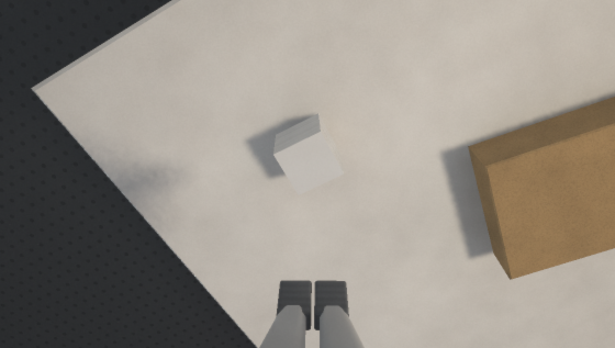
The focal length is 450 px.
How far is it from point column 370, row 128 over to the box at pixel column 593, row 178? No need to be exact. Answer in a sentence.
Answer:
The distance of point column 370, row 128 from the box at pixel column 593, row 178 is about 12 cm.
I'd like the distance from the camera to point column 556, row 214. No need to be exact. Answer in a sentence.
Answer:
Point column 556, row 214 appears at a camera distance of 23 cm.
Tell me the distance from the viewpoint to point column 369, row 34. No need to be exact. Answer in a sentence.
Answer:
The camera sees point column 369, row 34 at a depth of 22 cm.
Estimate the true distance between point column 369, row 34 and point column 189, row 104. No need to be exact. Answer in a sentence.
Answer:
From point column 369, row 34 to point column 189, row 104 it is 10 cm.
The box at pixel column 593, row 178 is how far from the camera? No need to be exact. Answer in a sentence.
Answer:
The depth of the box at pixel column 593, row 178 is 23 cm.
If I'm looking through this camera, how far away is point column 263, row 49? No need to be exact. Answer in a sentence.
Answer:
Point column 263, row 49 appears at a camera distance of 22 cm.
